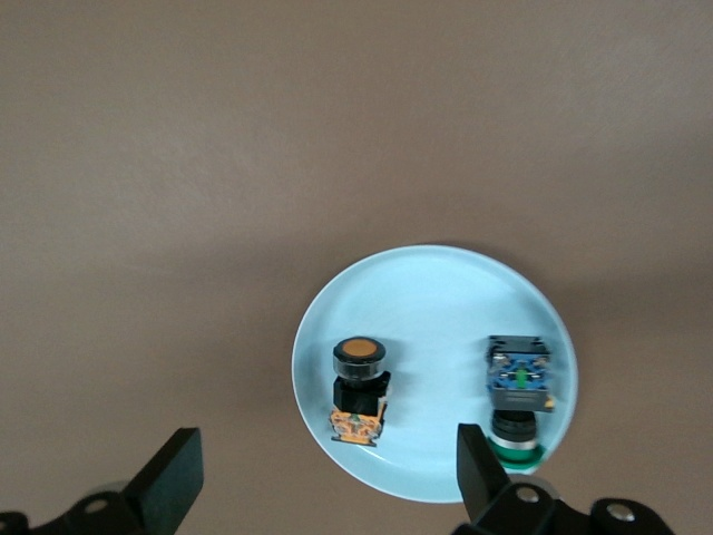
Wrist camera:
Q1. Compute the depth of the orange switch seen at 360,389 in camera coordinates. Answer in centimeters.
A1. Roughly 28.2 cm

Q2. How far does the surface at 682,370 lie from the point of view of this shot (centimeters)?
A2. Roughly 26.9 cm

Q3. Tell me how far into the scene the surface at 615,398 sits, measured from the camera. Answer in centimeters.
A3. Roughly 28.1 cm

Q4. Tell me how much more distant the surface at 129,173 is than the small blue-and-black component seen at 518,373. Answer in centimeters.
A4. Roughly 4.9 cm

Q5. Estimate the distance between the camera and the light blue plate seen at 445,302. Answer in centimeters.
A5. Roughly 28.4 cm

Q6. The surface at 684,183 — depth (centimeters)?
A6. Roughly 24.5 cm

Q7. Depth to the surface at 540,404, please. Answer in centimeters.
A7. Roughly 26.0 cm

Q8. Work out how far the surface at 299,396 is from the small blue-and-black component seen at 518,373. Answer in centimeters.
A8. Roughly 14.7 cm

